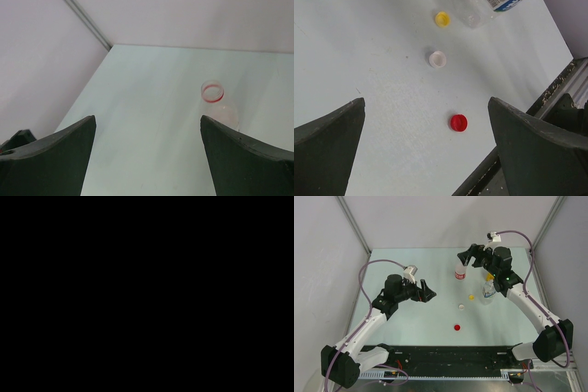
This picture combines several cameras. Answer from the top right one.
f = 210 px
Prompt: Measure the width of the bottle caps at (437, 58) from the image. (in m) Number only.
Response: 0.036

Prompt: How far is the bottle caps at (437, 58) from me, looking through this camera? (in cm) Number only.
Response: 40.7

